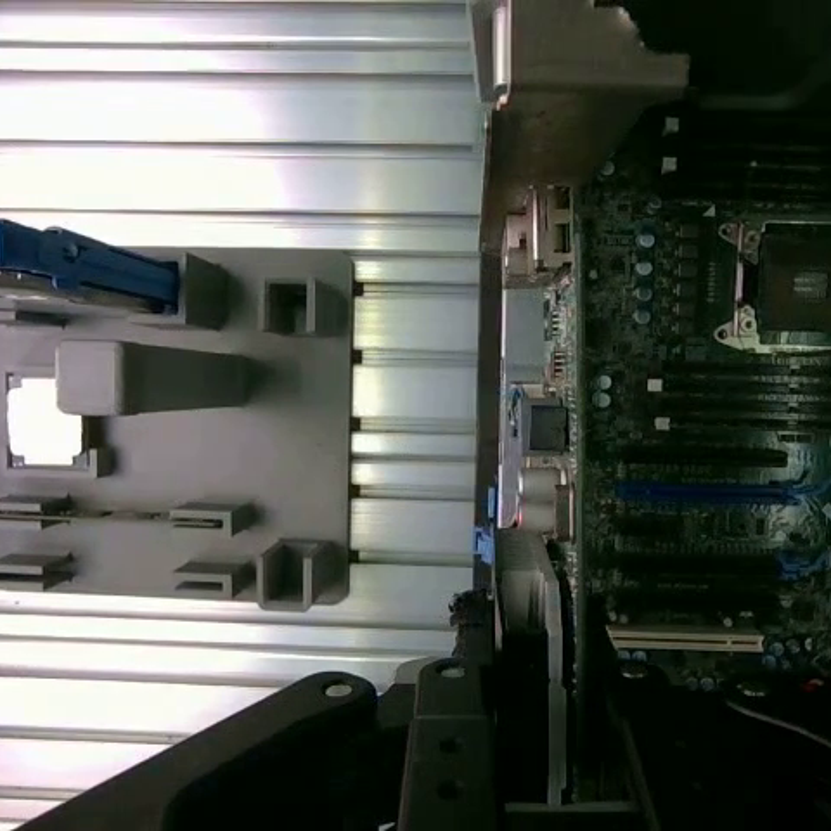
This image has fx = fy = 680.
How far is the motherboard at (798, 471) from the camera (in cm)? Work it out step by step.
Actual span ≈ 30.5 cm
Edge pixels: (798, 120), (798, 672)
Apparent span = 672 − 120 = 552 px
Depth = focal length × actual span / apparent span = 680 × 30.5 / 552 = 37.6 cm
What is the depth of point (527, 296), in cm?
22.8
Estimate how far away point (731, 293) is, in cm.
37.1
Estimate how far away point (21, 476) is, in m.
0.394
